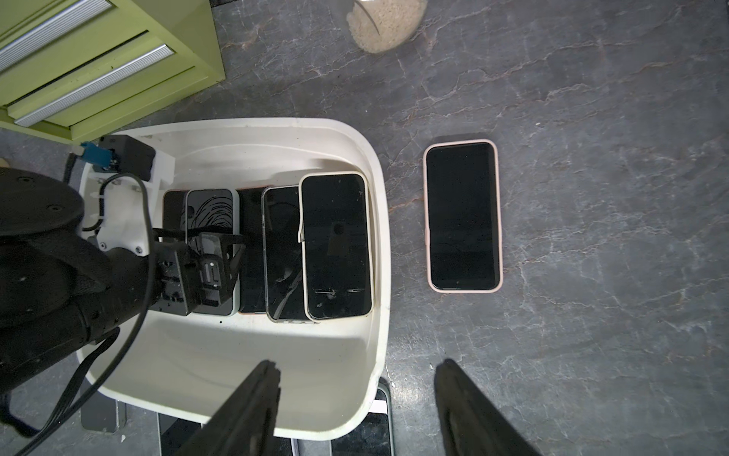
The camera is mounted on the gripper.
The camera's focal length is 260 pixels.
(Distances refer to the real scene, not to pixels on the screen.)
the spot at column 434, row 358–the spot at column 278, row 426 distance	173 millimeters
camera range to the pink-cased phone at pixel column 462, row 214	277 millimeters
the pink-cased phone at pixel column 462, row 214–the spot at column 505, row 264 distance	68 millimeters
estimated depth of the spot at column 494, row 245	270 millimeters
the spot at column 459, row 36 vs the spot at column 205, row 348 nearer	the spot at column 459, row 36
